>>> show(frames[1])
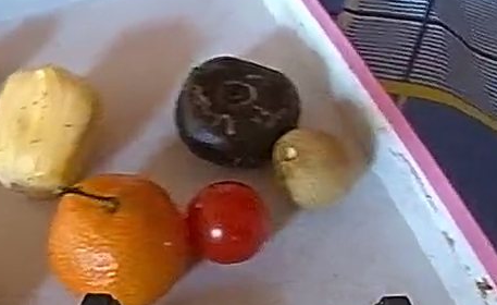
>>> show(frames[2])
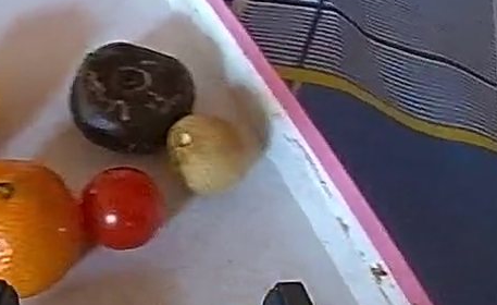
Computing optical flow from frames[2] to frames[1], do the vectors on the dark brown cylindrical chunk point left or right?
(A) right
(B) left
A
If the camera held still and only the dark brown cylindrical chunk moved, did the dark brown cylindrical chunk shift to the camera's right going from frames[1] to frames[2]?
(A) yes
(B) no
B
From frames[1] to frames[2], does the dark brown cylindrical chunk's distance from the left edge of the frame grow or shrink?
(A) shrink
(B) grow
A
